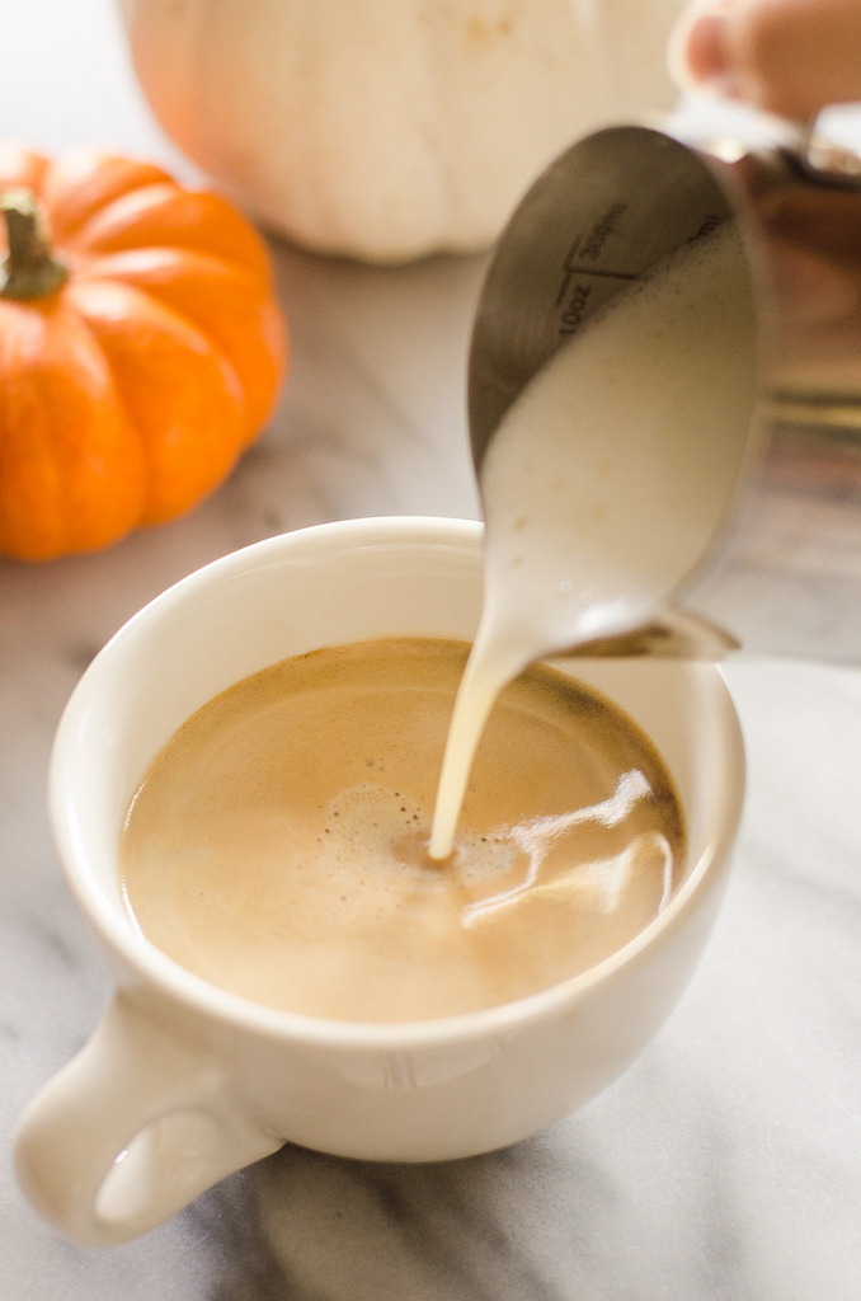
Operator: What's the z-distance of the white ceramic mug at (307,1070) from the camera?
Robot: about 25cm
Operator: What's the length of the vector from the mug handle at (131,1131) to the coffee in mug at (354,829)?
Robot: about 7cm
Operator: How far is the spot at pixel (62,1004) from the white ceramic mug at (307,1070)?
Robot: about 8cm
Operator: depth from camera for the mug handle at (131,1131)
Robot: about 25cm
Operator: Estimate the distance between the camera and the coffee in mug at (354,829).
Robot: about 30cm
Operator: Given the spot at pixel (62,1004) and the spot at pixel (400,1107), return the one farther from the camera.
Robot: the spot at pixel (62,1004)
